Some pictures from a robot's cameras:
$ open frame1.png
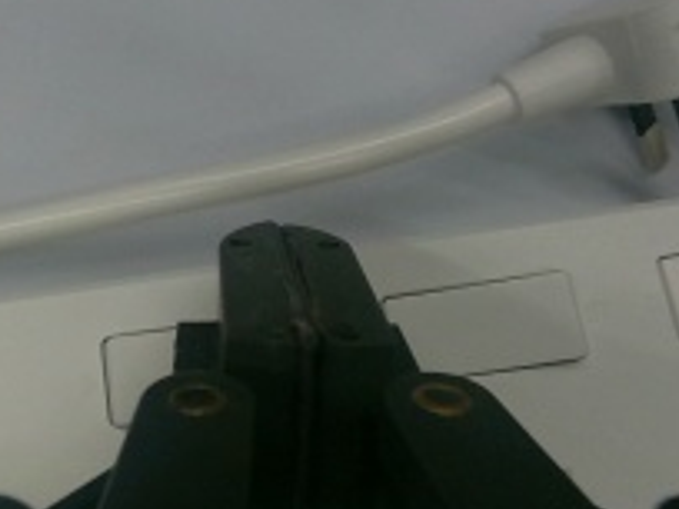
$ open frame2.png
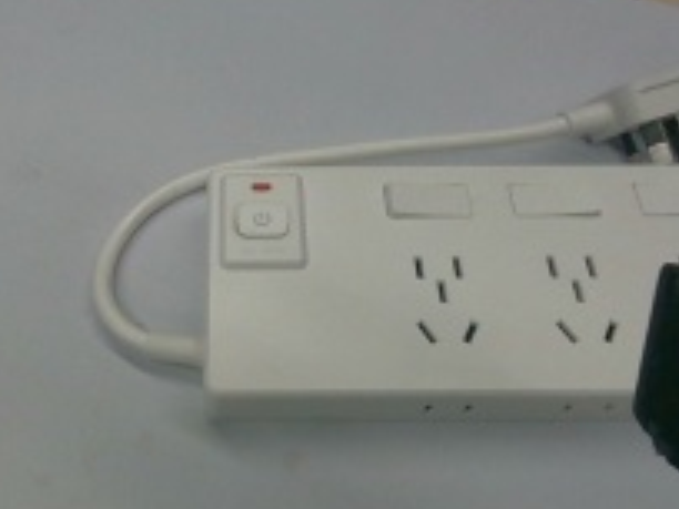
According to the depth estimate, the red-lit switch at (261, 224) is 24.6 cm from the camera.
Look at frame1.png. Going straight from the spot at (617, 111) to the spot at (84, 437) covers 11.8 cm.
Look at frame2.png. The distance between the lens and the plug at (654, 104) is 28.4 cm.
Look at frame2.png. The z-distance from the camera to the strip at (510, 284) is 24.8 cm.
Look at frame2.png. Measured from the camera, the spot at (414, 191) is 26.0 cm away.
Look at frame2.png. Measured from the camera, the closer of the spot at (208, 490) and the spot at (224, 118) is the spot at (208, 490).
